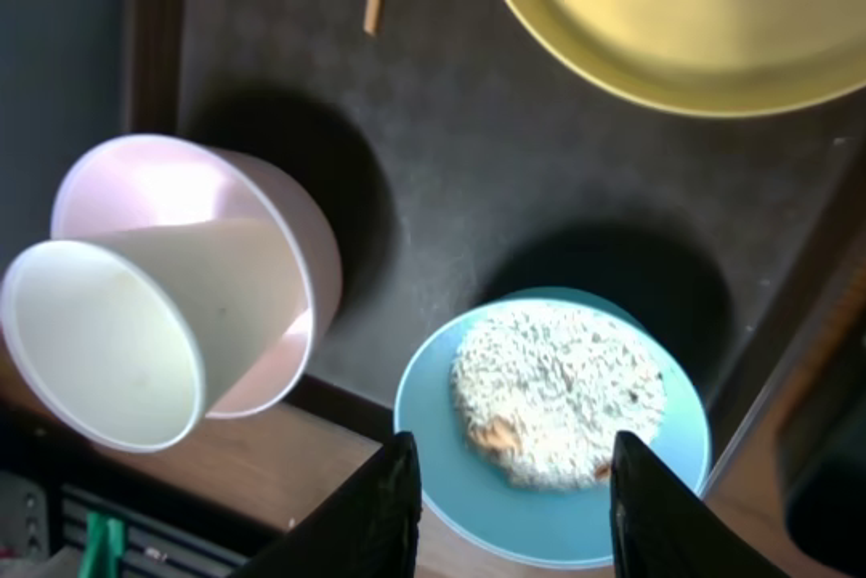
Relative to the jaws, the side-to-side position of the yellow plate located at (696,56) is 67 millimeters right.
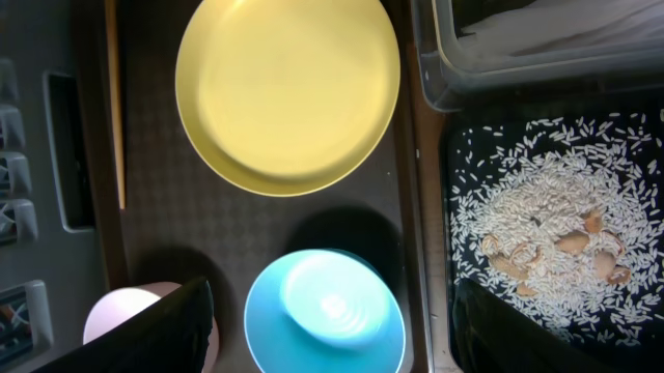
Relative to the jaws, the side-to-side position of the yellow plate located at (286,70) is 36 millimeters left.
